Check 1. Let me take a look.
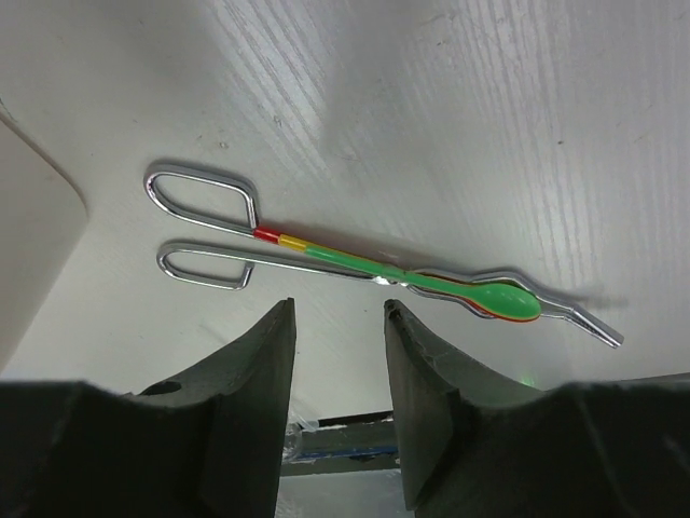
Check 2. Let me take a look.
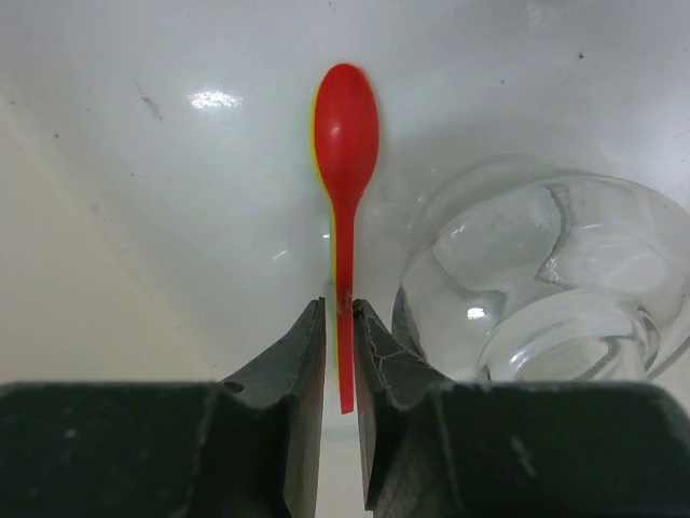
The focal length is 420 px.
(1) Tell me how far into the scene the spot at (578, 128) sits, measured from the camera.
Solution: ~125mm
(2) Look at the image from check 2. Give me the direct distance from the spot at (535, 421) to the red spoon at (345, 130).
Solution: ~96mm
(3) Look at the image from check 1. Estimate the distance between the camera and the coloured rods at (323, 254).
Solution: ~193mm
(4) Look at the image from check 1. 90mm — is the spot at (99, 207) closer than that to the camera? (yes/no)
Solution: no
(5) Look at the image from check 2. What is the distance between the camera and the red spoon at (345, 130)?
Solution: ~115mm
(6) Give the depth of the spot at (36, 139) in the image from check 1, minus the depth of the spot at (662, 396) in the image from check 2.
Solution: 134mm
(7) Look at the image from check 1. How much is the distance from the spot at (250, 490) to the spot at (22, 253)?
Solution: ~136mm
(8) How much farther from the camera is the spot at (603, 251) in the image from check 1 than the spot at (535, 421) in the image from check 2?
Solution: 155mm
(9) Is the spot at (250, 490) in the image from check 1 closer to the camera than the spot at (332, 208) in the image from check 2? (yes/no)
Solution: yes
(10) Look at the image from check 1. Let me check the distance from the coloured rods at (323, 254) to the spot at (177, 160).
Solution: ~73mm
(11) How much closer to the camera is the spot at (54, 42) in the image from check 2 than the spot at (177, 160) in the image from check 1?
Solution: 62mm
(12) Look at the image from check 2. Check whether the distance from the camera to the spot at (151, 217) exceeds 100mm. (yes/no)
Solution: yes
